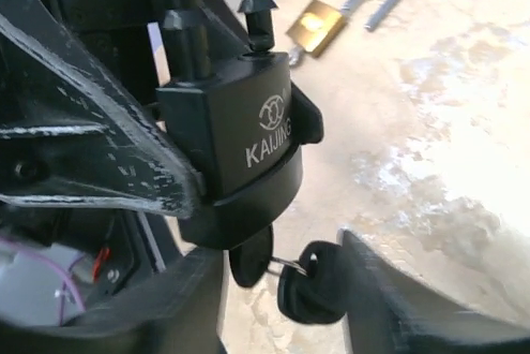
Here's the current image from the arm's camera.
(1) If the screen darkens row by row starting at the top, which of the brass padlock at [314, 25] or the black-headed key at [252, 253] goes dark first?
Solution: the brass padlock
(2) If y increases upward from the bottom of the image, is the y of the brass padlock at [314, 25] minus the y of the black-headed key at [252, 253] positive or negative?
Solution: positive
